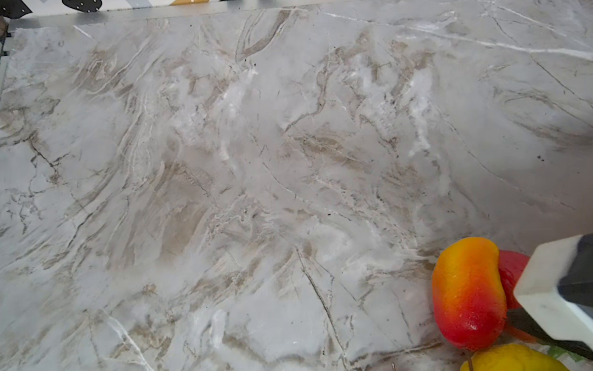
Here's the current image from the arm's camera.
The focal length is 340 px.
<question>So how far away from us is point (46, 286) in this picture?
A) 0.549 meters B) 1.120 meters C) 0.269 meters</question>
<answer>C</answer>
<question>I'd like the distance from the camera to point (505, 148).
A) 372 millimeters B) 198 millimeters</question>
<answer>A</answer>
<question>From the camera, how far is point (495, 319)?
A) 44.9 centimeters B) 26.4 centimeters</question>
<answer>B</answer>
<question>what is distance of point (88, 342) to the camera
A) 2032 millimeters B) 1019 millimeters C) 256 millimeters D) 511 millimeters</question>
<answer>C</answer>
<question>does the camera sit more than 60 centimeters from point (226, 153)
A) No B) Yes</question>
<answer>A</answer>
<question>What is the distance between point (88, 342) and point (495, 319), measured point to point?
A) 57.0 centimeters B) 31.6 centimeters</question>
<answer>B</answer>
